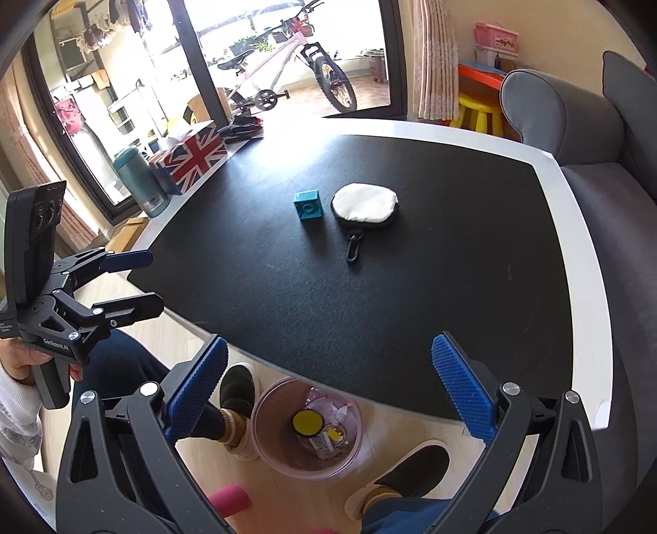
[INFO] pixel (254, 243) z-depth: 0.326m
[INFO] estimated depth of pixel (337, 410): 0.552m
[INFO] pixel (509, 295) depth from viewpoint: 0.215m
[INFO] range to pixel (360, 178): 0.370m
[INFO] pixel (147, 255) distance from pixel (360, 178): 0.310m
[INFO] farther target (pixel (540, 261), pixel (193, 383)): pixel (540, 261)
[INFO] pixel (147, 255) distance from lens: 0.209m
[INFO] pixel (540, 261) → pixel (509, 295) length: 0.079m
